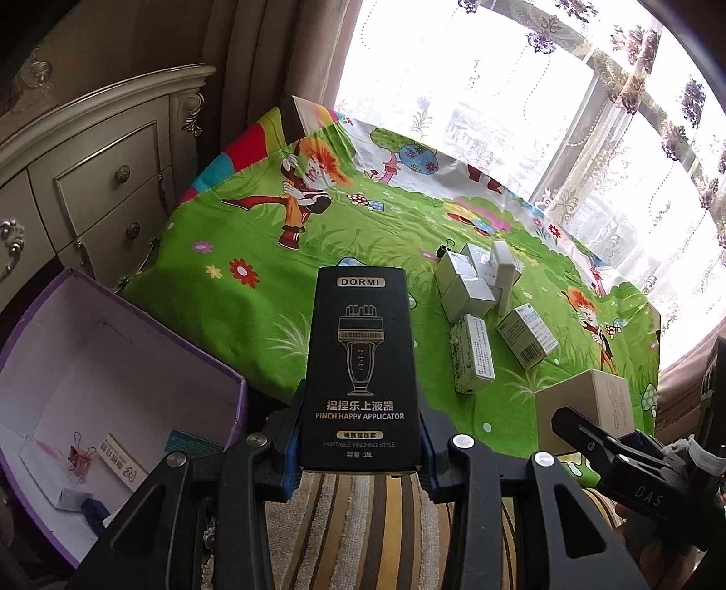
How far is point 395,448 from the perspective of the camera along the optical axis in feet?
0.260

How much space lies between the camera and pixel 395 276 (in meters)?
0.115

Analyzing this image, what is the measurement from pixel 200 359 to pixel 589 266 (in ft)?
2.761

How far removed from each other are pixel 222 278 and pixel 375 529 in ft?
0.755

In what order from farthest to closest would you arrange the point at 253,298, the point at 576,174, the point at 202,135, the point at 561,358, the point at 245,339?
the point at 576,174
the point at 202,135
the point at 561,358
the point at 253,298
the point at 245,339

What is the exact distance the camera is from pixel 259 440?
0.073 meters

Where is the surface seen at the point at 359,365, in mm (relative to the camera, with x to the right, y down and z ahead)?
(1, 17, 94)

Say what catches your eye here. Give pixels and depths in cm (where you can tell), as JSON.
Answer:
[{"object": "drawer cabinet", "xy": [91, 191]}, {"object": "black applicator box", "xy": [361, 372], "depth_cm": 9.2}, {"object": "open purple box", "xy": [105, 390]}]

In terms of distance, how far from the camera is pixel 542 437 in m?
0.146

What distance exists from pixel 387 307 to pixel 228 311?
169mm

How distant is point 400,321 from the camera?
0.340 feet

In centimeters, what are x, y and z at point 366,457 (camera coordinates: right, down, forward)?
(0.3, 4.4, 7.7)

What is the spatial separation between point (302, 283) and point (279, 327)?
5.9 cm

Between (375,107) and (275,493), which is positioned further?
(375,107)

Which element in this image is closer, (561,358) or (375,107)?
(561,358)

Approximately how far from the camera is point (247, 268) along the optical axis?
0.261 m

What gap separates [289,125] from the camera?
14.00 inches

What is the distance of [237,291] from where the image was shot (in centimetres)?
23.5
